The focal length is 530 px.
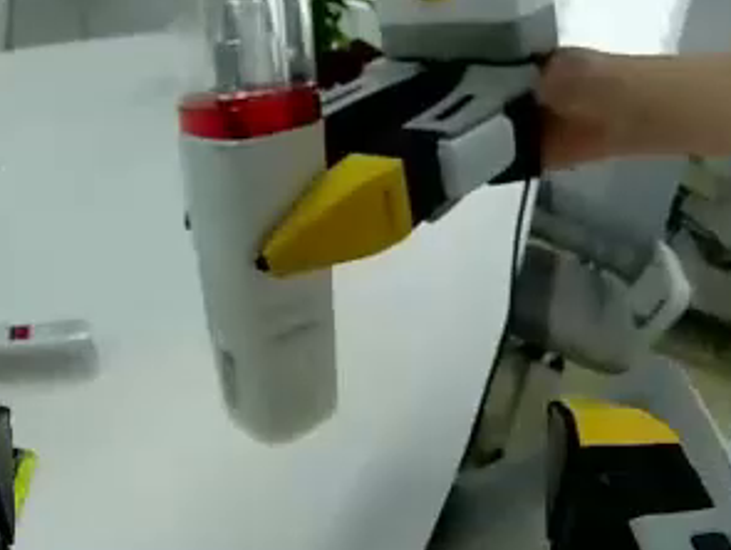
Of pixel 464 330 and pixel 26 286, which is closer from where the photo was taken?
pixel 26 286

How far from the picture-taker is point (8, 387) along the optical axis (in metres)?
0.29

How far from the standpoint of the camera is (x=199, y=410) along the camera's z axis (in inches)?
13.42

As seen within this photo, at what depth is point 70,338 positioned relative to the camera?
31.8cm

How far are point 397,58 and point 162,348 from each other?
0.896ft

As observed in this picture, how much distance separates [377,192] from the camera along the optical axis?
0.15m

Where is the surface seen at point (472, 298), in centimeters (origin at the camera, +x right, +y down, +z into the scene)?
(11.4, 2.7, 55.3)

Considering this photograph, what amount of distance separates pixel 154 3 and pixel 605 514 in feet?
9.61

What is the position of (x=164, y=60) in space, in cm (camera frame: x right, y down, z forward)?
(-46.9, -50.5, 110.5)

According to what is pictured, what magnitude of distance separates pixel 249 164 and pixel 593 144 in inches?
7.54

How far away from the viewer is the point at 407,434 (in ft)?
1.23

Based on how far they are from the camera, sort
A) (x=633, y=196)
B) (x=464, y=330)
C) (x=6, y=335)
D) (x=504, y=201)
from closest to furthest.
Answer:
(x=6, y=335), (x=464, y=330), (x=504, y=201), (x=633, y=196)

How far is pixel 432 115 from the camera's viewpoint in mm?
181

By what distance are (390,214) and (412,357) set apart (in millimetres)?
307

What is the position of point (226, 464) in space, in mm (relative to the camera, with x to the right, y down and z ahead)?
(-82, 123, 311)

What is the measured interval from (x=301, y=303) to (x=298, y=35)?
0.268ft

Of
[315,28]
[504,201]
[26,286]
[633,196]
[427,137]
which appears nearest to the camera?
[427,137]

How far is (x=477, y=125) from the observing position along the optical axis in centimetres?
17.3

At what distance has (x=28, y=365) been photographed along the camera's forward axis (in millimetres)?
307

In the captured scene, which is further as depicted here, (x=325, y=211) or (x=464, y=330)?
(x=464, y=330)

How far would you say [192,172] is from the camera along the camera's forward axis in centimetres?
14.5

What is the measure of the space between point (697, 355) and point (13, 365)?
239.4cm

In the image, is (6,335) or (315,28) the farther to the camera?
(315,28)
